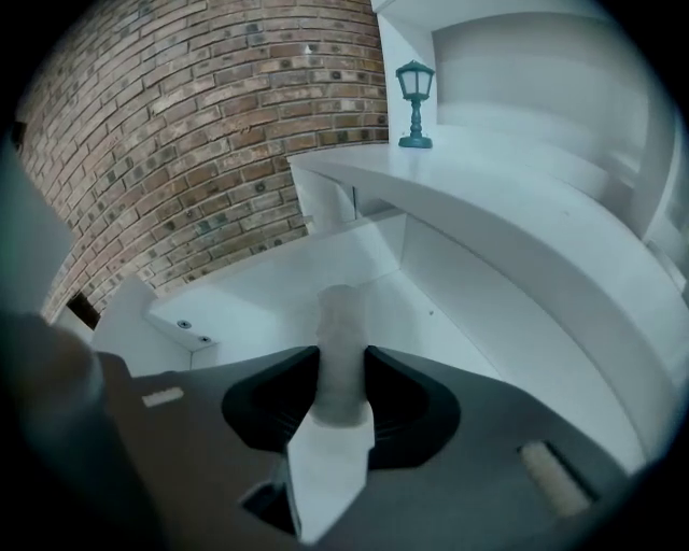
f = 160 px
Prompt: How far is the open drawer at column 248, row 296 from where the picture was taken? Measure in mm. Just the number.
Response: 143

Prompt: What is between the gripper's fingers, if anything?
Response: a blurry, pale, rod-like object

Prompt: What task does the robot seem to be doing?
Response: moving an item into or out of a drawer

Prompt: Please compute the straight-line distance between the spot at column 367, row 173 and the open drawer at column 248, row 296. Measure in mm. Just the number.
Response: 148

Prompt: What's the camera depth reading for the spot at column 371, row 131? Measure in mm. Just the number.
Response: 552

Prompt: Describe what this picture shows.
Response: A gripper with black fingertips and a pale object between them is over an open white drawer, with a small dark green lantern on the white furniture above and a brick wall or brick-patterned surface to the left.

